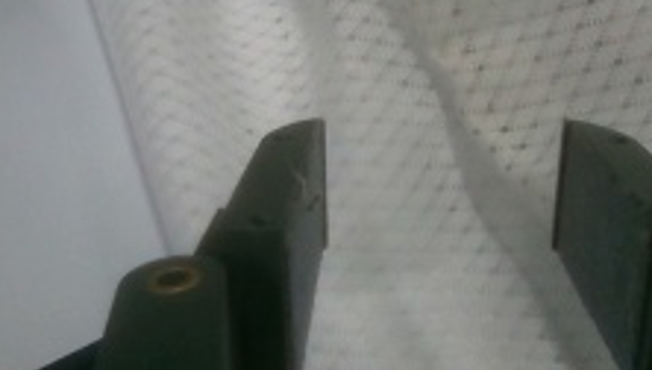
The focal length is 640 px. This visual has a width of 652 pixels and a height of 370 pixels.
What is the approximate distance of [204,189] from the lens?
178mm

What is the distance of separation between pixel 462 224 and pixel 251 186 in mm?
97

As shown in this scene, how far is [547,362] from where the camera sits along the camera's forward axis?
6.20 inches

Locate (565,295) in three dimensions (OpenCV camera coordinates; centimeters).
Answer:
(6.1, 2.8, 16.0)

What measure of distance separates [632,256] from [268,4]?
0.151 metres

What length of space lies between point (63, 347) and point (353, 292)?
74mm

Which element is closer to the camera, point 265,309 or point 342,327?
point 265,309

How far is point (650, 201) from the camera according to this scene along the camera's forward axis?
7.4cm

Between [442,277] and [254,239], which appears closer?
[254,239]

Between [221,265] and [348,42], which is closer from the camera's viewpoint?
[221,265]

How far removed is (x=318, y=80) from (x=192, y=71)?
37 mm

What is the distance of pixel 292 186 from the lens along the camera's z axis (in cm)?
8.7

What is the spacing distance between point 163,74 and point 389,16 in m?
0.067

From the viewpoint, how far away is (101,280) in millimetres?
176

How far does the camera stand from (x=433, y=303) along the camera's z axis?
0.552ft

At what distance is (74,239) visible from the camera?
7.09 inches

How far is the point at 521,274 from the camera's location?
0.542ft

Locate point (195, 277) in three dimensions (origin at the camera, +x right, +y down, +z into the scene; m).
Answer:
(-0.014, 0.010, 0.073)

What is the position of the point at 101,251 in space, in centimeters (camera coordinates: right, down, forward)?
(-5.9, 1.7, 17.9)

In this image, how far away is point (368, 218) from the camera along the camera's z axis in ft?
0.577
